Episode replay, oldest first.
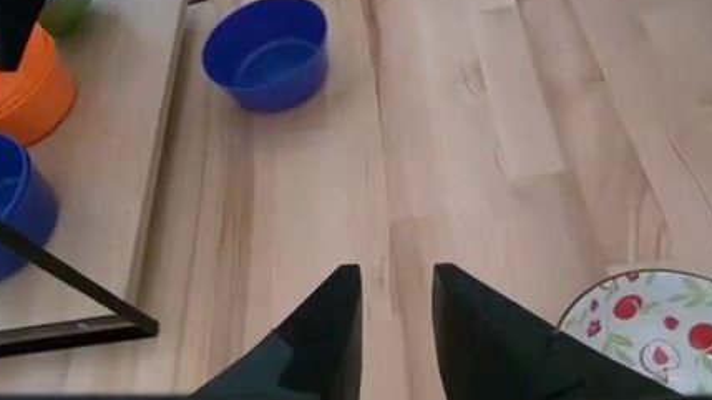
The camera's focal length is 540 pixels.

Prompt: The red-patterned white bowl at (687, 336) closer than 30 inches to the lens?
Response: Yes.

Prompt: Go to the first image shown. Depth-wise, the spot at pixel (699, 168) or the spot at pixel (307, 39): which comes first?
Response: The spot at pixel (699, 168).

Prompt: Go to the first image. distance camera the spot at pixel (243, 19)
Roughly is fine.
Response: 20 inches.

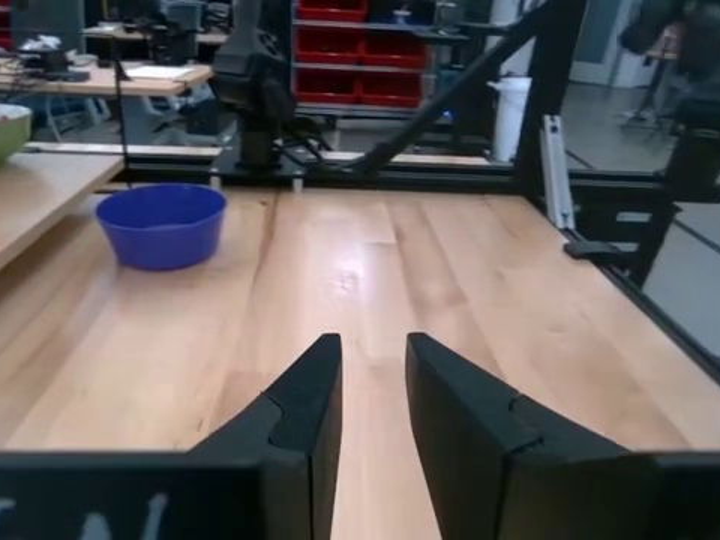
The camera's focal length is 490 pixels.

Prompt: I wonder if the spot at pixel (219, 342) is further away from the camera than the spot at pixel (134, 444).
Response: Yes.

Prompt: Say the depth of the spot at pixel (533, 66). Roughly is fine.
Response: 24 inches.

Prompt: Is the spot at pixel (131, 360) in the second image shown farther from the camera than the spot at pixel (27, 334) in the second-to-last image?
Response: No.

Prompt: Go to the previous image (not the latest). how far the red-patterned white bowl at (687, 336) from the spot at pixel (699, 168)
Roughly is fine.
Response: 5 inches.

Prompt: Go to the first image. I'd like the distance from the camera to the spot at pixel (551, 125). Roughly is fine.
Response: 17 inches.

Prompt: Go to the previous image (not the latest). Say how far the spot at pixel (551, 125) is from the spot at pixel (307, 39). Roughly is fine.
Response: 10 inches.

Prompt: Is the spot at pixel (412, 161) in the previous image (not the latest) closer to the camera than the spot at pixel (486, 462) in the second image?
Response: No.

